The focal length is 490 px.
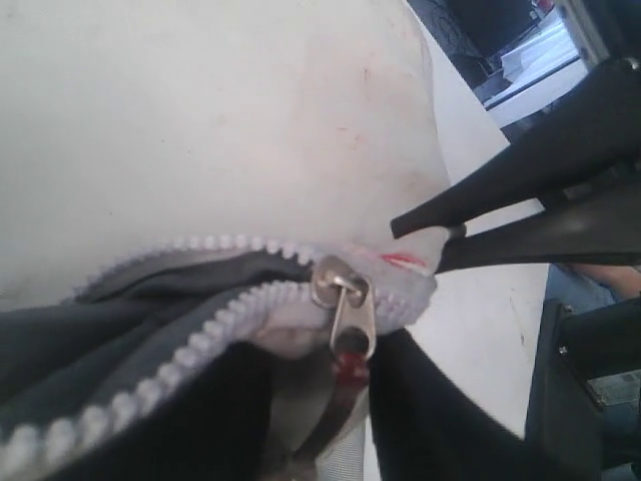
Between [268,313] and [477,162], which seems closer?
[268,313]

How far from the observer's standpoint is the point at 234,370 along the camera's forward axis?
0.287 ft

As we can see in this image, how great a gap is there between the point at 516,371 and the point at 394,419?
0.423 m

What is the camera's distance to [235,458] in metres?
0.069

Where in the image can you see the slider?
(329, 282)

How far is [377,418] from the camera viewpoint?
0.109m

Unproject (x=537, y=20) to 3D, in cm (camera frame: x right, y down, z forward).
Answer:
(145.2, -131.6, 331.7)

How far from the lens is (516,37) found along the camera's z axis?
3.349 m

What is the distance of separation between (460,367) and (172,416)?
0.379 meters

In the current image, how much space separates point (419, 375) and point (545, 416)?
437 millimetres

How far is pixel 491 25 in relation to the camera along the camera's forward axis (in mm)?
3373

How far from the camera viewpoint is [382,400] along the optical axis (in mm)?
104

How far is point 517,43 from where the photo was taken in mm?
3381

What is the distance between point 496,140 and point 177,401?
0.708 metres

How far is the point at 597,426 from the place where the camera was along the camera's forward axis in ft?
1.684

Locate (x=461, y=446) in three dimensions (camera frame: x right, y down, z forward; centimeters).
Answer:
(2.0, 3.2, 6.9)

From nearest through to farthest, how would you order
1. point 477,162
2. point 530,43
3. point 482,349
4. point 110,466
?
1. point 110,466
2. point 482,349
3. point 477,162
4. point 530,43

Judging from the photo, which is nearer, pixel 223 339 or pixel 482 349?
pixel 223 339
